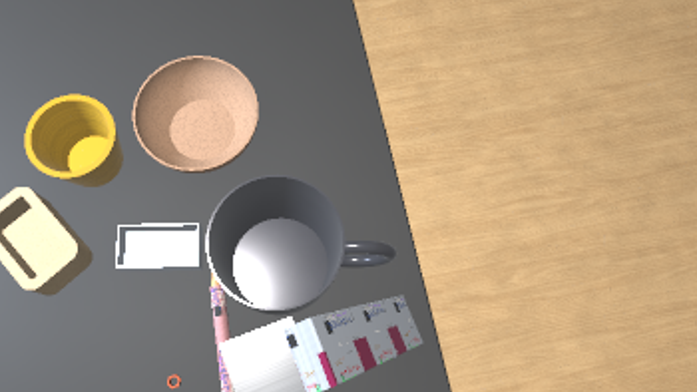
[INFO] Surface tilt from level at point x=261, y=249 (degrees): 0
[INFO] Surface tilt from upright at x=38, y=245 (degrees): 90
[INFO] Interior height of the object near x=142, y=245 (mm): 18
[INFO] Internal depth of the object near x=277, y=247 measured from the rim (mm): 88
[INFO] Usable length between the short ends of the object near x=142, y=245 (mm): 64
